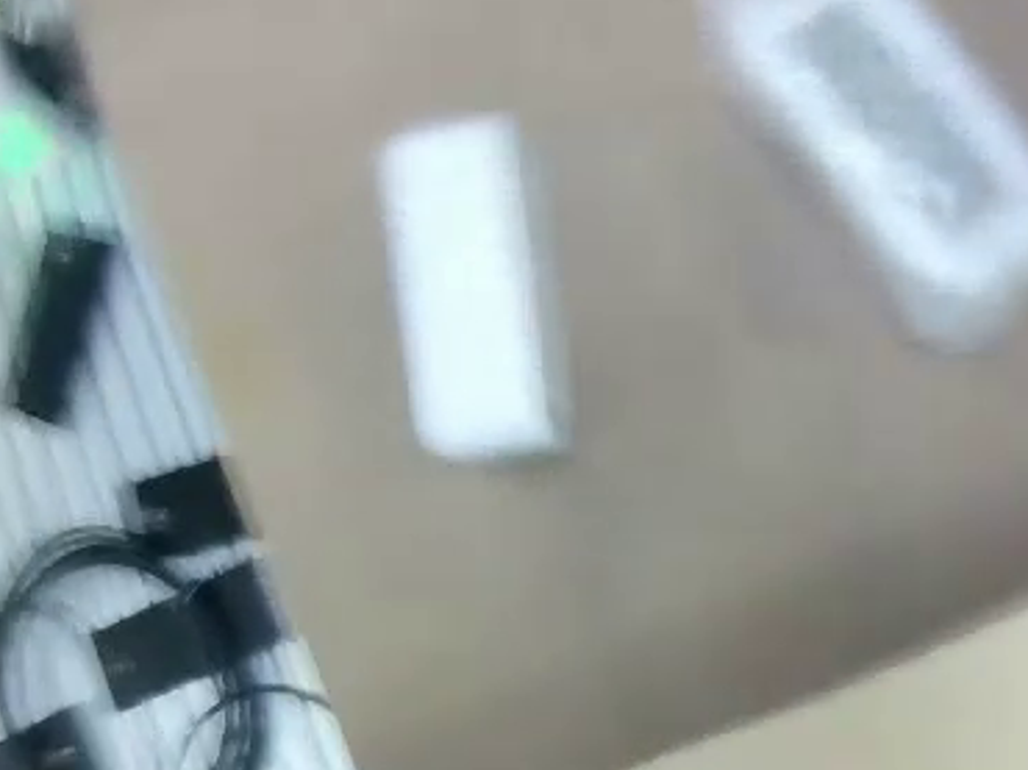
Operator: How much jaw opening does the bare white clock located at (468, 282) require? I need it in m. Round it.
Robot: That'd be about 0.06 m.
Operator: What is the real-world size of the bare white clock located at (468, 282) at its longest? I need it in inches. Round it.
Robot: Approximately 6 in.
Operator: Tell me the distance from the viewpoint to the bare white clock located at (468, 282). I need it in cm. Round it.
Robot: Maybe 38 cm.
